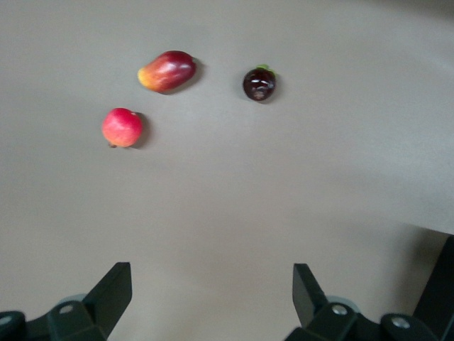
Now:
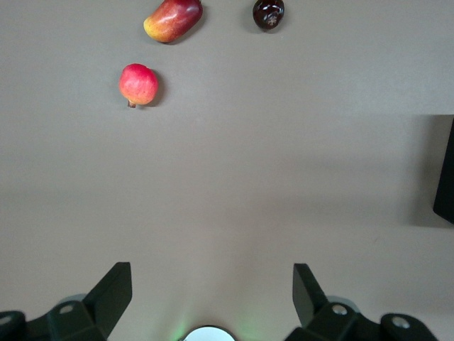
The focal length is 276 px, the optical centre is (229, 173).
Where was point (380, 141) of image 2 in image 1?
[357, 238]
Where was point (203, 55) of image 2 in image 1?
[191, 110]
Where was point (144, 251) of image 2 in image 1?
hidden
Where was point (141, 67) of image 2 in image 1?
[125, 113]
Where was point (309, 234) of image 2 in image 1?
[262, 313]
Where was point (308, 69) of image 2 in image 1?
[293, 147]
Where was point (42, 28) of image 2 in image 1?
[57, 57]
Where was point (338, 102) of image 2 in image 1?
[317, 187]
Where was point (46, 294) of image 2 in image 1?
[10, 293]
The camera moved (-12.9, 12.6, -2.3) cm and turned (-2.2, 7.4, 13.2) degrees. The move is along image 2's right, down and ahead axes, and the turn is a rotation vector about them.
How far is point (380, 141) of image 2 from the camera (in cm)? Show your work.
In image 1: (357, 238)
Lens distortion: small
With the camera's turn undone = (357, 238) rotated by (2.2, -7.4, -13.2) degrees = (325, 199)
Shift in y = 199 − 141 = 58 px
Pixels from centre = 199 − 173 = 26 px
Depth = (focal length × move down − pixels from centre × move ahead) ÷ shift = (276 × 12.6 − 26 × (-2.3)) ÷ 58 = (3477.6 − (-59.8)) ÷ 58 = 3537.4 ÷ 58 = 61.0 cm
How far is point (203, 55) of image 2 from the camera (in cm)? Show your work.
In image 1: (191, 110)
Lens distortion: small
With the camera's turn undone = (191, 110) rotated by (2.2, -7.4, -13.2) degrees = (138, 112)
Shift in x = 138 − 203 = -65 px
Pixels from centre = 138 − 229 = -91 px
Depth = (focal length × move right − pixels from centre × move ahead) ÷ shift = (276 × (-12.9) − (-91) × (-2.3)) ÷ (-65) = (-3560.4 − 209.3) ÷ (-65) = -3769.7 ÷ (-65) = 58.0 cm
